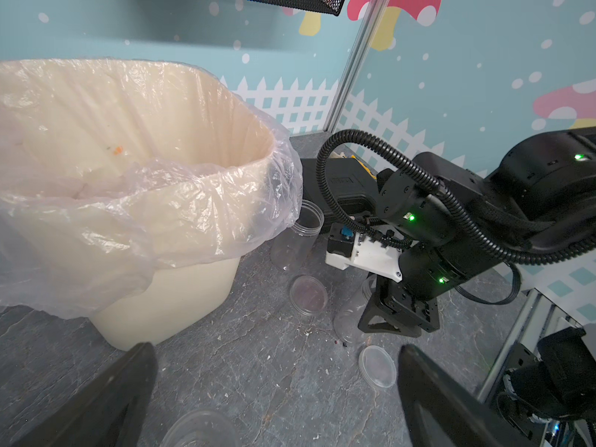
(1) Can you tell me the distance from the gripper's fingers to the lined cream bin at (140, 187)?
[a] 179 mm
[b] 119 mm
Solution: b
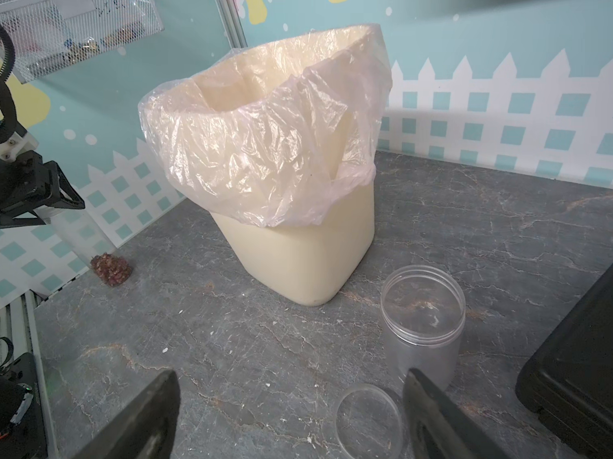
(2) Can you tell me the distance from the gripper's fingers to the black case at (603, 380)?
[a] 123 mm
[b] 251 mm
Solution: b
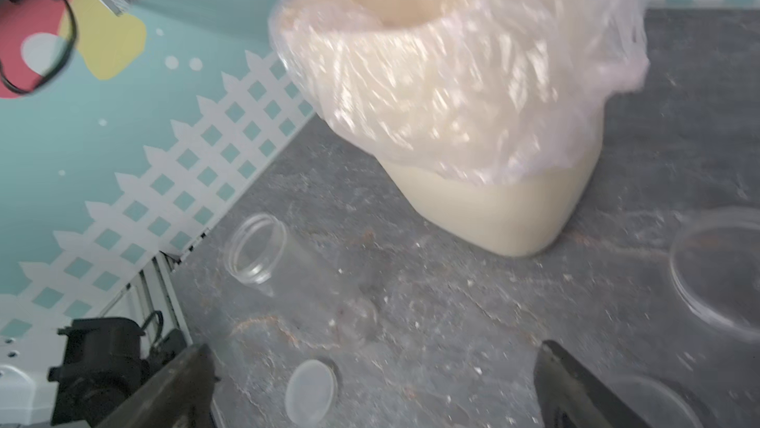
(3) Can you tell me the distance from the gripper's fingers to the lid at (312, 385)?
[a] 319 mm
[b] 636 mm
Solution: a
